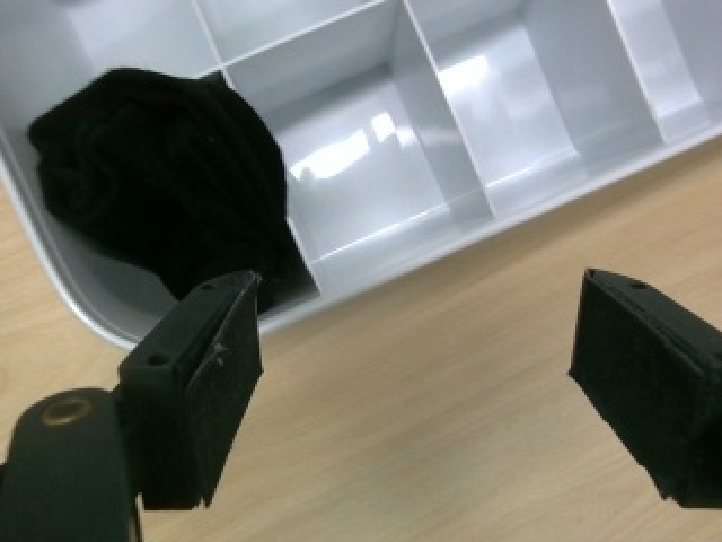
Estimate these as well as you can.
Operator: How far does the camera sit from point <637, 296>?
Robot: 8.5 cm
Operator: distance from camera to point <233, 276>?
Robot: 9.6 cm
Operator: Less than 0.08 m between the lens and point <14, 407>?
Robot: no
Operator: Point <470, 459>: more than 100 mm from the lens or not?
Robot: yes
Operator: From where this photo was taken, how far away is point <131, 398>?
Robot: 6.7 cm
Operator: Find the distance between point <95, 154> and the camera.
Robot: 13.3 cm
